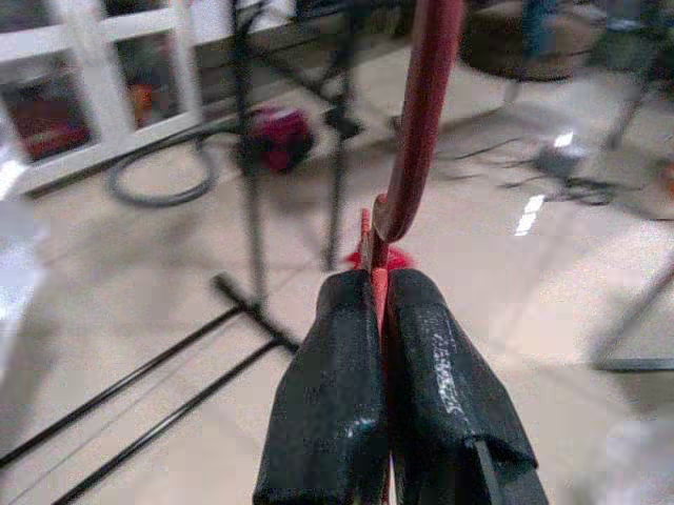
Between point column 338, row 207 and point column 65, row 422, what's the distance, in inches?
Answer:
27.6 inches.
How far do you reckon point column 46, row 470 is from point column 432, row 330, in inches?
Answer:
37.6 inches.
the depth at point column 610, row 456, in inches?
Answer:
33.3 inches.
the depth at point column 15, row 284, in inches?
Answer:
26.7 inches.
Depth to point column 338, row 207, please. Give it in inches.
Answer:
39.4 inches.
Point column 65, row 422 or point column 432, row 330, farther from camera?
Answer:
Point column 65, row 422.
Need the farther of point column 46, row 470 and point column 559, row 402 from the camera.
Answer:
Point column 559, row 402.
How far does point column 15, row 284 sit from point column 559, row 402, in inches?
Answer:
41.3 inches.
